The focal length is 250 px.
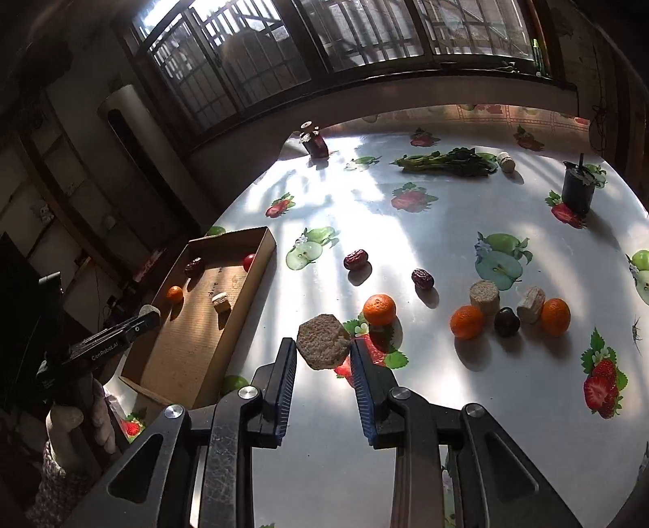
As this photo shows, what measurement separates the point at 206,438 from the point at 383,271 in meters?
0.259

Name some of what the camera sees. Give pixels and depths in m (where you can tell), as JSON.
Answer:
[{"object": "small dark jar", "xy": [317, 143], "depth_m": 0.603}, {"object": "fruit-print cloth", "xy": [405, 227], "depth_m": 0.322}, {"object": "dark cup", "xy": [578, 187]}, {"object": "dark fruit", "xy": [506, 321], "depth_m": 0.175}, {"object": "box", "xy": [259, 260], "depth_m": 0.356}, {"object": "similar grey-brown chunk", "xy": [322, 340], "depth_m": 0.118}]

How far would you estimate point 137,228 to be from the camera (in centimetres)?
157.9

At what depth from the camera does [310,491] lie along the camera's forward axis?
0.524ft

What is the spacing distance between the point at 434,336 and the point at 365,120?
1.975 ft

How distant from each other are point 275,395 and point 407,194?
1.226 feet

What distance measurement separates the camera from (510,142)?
14.55 inches

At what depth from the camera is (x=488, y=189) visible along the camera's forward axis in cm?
30.9

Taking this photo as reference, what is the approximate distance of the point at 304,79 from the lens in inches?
46.06

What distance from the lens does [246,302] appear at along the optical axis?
321 millimetres

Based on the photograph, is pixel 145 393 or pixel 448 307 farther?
pixel 145 393

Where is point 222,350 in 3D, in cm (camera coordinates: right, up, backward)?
(-11.6, -8.2, -26.8)

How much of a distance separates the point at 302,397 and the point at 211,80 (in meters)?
2.119

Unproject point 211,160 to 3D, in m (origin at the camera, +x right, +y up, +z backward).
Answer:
(-0.871, 0.954, -1.683)

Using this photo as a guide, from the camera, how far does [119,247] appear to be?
1.504 meters

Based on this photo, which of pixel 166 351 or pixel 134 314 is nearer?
pixel 166 351

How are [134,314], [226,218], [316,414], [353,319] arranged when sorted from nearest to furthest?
[316,414] < [353,319] < [226,218] < [134,314]

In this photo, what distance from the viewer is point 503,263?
227 millimetres
